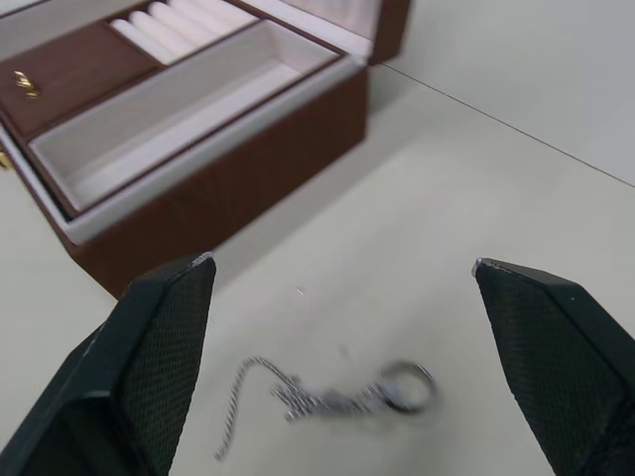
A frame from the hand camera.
In camera coordinates, the surface at (68, 89) has a depth of twenty centimetres.
In terms of distance to the camera, between the surface at (363, 211) and the surface at (459, 116) the larger belongs to the surface at (459, 116).
Depth comparison of the surface at (249, 216) and the surface at (307, 416): the farther is the surface at (249, 216).
In this image, the depth of the surface at (417, 384) is roughly fifteen centimetres.
